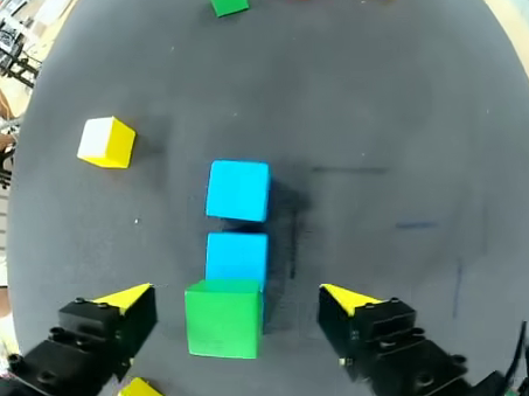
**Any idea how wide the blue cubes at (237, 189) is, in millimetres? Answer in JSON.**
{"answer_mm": 31}

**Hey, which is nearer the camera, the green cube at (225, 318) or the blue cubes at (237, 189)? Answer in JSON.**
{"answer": "green cube"}

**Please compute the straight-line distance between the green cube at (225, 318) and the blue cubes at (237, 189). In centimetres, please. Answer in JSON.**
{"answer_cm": 6.4}

